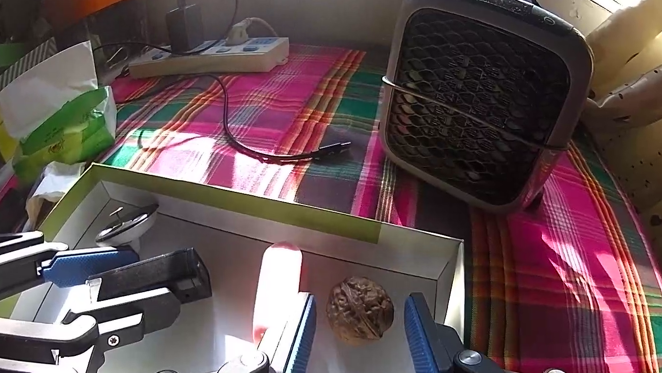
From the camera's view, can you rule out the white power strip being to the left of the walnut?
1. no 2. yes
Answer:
1
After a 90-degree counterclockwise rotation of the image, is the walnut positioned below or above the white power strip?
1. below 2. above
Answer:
2
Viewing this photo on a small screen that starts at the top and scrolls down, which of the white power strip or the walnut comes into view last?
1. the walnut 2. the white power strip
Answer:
1
